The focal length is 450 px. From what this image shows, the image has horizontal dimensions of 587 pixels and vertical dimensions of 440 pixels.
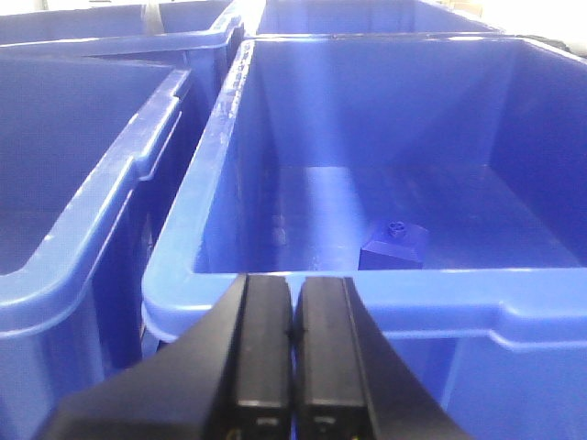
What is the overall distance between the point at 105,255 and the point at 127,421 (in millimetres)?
158

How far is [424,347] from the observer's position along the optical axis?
0.160m

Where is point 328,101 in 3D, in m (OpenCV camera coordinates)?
(0.058, -0.125, 0.575)

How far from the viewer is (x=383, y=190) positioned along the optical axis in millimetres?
558

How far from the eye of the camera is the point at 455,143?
0.599 m

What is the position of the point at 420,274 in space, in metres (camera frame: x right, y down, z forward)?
(0.048, 0.026, 0.160)

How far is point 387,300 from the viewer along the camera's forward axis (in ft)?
0.488

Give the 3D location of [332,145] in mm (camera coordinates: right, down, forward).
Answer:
(66, -73, 601)

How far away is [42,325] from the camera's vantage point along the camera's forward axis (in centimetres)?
15.8

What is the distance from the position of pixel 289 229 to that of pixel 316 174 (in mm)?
136

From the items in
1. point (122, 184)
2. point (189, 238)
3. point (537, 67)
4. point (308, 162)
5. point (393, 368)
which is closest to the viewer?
point (393, 368)

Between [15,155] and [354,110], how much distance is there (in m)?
0.391

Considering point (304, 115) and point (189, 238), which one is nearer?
point (189, 238)

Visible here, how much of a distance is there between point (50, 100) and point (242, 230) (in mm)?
270

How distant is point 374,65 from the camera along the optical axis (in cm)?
55.6

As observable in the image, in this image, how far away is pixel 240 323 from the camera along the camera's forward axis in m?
0.098

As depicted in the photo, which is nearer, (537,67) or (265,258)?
(265,258)

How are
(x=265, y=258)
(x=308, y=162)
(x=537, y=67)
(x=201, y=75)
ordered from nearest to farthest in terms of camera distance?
(x=265, y=258) < (x=201, y=75) < (x=537, y=67) < (x=308, y=162)

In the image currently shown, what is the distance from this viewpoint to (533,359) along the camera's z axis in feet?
0.537

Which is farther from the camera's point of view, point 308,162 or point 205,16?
point 205,16

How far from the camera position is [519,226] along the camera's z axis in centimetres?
48.1

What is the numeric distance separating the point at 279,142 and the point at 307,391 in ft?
1.750

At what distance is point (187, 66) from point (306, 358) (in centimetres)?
41.2
